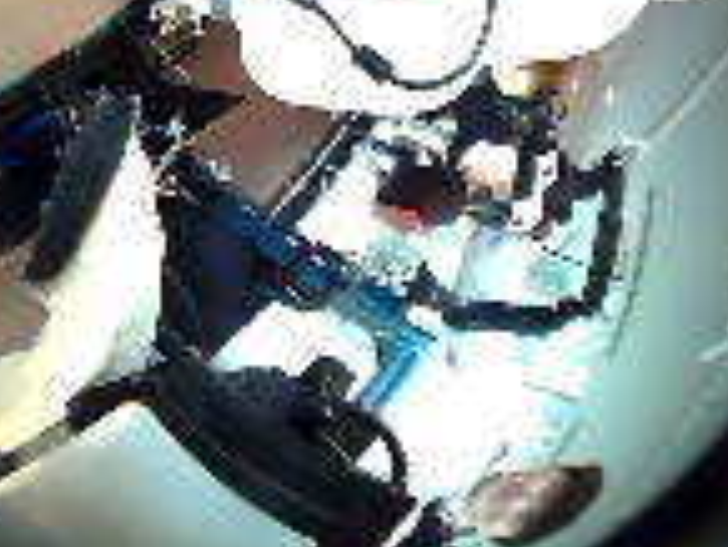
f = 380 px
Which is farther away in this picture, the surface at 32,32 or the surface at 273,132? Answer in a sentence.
The surface at 273,132 is more distant.

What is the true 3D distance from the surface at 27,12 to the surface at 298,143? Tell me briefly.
approx 301.8cm

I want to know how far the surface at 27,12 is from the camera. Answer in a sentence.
It's about 20.0cm away.

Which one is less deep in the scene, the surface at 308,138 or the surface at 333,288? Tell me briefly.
The surface at 333,288, by the look of it.

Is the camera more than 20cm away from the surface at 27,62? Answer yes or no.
Yes

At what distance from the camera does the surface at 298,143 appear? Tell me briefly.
309.3cm or so.

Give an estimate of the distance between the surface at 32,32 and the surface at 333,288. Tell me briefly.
roughly 63.3cm

